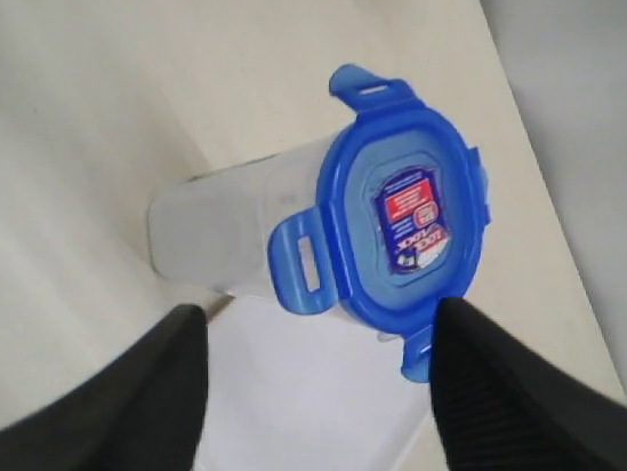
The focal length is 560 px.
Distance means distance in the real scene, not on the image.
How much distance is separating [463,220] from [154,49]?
212 mm

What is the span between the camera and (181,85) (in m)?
0.343

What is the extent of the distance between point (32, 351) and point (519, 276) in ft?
1.534

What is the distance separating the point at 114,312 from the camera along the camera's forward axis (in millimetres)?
316

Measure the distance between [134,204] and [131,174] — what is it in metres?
0.017

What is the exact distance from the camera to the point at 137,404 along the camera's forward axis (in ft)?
0.247

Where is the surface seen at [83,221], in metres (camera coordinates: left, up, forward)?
(0.125, 0.008, 0.305)

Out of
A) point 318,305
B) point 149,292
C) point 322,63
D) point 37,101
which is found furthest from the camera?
point 322,63

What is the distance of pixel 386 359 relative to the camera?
459mm

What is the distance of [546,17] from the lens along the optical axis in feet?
1.741

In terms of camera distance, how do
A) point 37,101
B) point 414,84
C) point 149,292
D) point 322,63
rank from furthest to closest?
point 414,84
point 322,63
point 149,292
point 37,101

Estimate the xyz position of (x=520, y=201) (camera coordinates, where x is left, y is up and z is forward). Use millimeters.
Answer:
(-217, 36, 600)

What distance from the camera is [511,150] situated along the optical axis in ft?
1.938

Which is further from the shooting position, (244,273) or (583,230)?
(583,230)

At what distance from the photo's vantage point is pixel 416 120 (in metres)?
0.212

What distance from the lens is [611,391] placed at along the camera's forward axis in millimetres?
721

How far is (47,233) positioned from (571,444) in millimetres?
284

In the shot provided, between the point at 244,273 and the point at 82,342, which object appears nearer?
the point at 244,273

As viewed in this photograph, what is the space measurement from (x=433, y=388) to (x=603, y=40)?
0.507m

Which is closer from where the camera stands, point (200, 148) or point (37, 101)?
point (37, 101)

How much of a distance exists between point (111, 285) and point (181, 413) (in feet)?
0.779

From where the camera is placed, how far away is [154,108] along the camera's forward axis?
33.1cm

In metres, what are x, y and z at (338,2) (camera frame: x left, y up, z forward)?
(-0.019, 0.180, 0.430)
